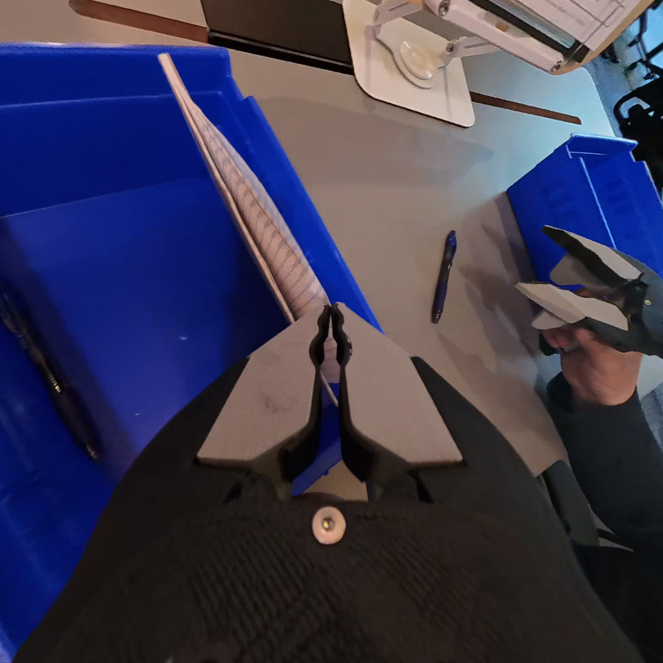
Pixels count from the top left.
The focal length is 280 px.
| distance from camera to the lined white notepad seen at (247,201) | 15 cm |
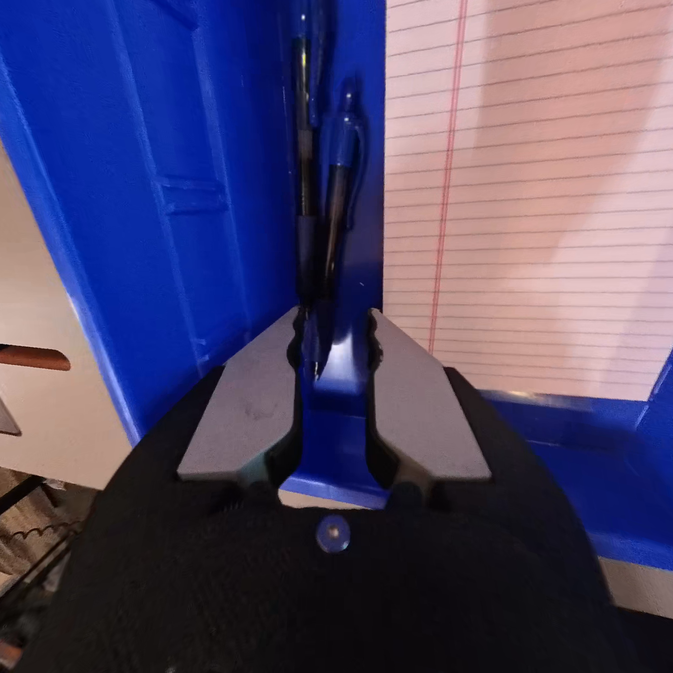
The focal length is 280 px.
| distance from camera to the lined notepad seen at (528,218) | 12 cm |
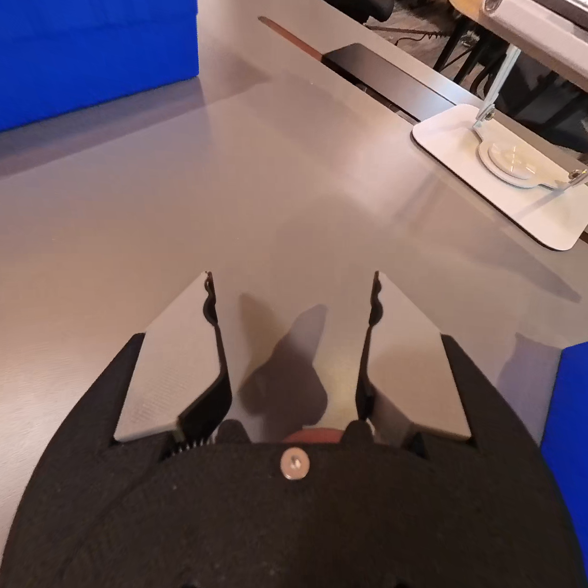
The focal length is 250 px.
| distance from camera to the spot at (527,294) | 23 cm |
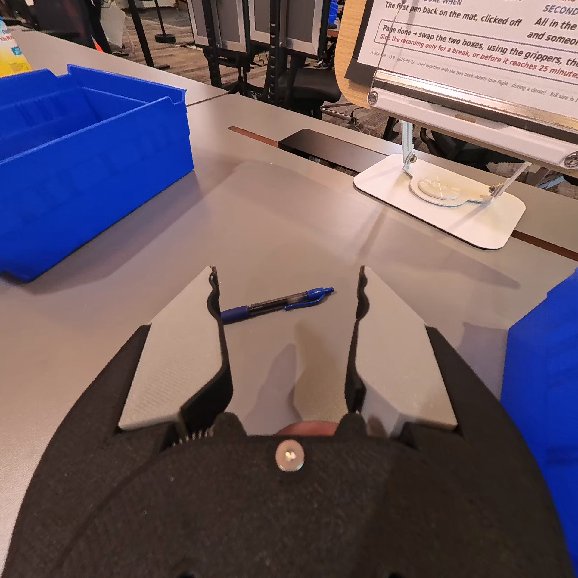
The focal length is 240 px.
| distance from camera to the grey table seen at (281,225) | 32 cm |
